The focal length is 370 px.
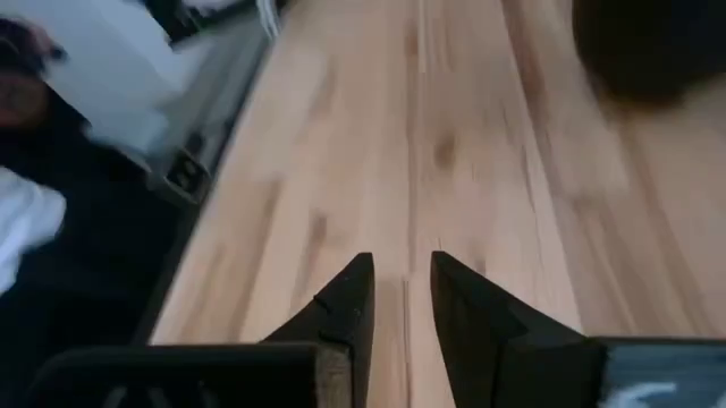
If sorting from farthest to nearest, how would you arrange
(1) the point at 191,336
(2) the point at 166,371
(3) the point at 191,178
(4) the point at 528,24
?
(3) the point at 191,178 → (4) the point at 528,24 → (1) the point at 191,336 → (2) the point at 166,371

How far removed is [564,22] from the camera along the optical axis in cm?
32.3

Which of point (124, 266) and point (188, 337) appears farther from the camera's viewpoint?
point (124, 266)

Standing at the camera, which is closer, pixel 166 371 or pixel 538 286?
pixel 166 371

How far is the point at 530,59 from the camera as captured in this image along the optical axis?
1.025 feet

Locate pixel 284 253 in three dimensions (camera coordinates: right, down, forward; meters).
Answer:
(-0.067, 0.038, 0.299)

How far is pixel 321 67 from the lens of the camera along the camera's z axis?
0.45m

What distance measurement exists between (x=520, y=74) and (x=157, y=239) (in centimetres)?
38.0

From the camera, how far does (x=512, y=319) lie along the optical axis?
66mm

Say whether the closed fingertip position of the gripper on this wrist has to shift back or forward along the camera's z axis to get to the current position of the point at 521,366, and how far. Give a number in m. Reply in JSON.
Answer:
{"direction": "back", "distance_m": 0.054}

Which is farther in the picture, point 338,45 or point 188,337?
point 338,45

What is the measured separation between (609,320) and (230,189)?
338mm

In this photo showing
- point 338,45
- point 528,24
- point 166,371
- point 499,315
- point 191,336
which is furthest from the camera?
point 338,45

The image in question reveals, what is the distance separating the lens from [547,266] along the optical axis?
0.21 metres

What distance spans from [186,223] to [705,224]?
0.40 m

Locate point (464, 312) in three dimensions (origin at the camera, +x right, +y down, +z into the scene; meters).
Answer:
(0.020, 0.022, 0.077)

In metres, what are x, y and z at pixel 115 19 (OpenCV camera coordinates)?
(-0.479, -0.355, 0.692)

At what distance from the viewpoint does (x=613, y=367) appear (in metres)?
0.04

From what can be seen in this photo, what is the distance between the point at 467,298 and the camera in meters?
0.07

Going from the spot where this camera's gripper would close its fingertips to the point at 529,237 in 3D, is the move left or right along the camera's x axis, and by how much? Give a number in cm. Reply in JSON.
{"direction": "right", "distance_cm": 8.9}

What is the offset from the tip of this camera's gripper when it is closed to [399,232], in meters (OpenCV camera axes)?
(0.013, 0.001, 0.156)

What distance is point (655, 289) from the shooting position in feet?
0.60

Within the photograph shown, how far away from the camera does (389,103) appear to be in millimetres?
356

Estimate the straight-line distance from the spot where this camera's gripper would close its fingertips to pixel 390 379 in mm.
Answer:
129

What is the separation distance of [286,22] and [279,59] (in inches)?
4.37

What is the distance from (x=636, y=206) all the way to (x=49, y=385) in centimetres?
25.5

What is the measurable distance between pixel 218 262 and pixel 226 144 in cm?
17.3
